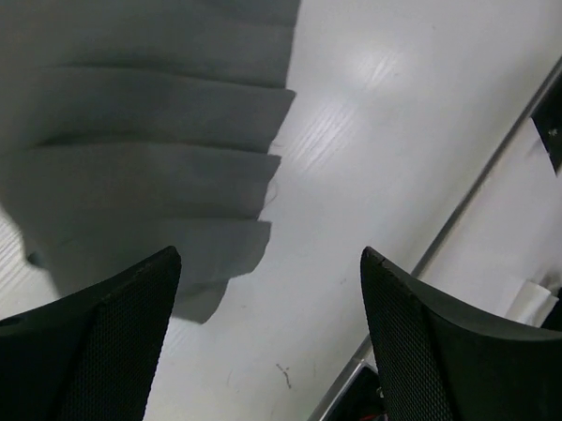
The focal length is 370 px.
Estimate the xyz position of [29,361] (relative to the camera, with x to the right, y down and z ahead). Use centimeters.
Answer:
(-4.3, 2.6, 6.2)

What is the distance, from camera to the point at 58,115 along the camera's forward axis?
0.808 feet

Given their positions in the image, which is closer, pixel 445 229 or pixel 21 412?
pixel 21 412

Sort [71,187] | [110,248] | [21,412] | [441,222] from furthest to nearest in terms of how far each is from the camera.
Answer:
1. [441,222]
2. [110,248]
3. [71,187]
4. [21,412]

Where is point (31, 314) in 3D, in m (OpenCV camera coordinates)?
(-0.054, 0.022, 0.079)

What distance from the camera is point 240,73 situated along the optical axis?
1.023 ft

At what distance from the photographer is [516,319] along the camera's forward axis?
0.577m

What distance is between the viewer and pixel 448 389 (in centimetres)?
6.9

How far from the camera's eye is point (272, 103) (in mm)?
335

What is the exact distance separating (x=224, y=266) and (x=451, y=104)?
336mm

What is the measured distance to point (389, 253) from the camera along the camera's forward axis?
448mm

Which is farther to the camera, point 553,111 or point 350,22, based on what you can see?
point 553,111

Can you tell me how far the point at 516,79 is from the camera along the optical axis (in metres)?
0.494

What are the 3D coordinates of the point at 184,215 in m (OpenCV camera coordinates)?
(-0.080, 0.004, 0.305)

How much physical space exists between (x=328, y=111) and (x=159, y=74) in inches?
6.74

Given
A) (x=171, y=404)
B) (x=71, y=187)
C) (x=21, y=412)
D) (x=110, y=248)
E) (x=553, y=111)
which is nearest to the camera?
(x=21, y=412)

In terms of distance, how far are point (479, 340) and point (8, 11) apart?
0.954 feet

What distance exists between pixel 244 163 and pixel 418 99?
231 mm

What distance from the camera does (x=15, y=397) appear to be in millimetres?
61

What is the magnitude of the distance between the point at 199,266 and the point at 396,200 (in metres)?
0.245

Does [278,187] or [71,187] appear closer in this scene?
[71,187]

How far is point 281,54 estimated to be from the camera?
337 mm

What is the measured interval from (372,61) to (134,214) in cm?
28.2
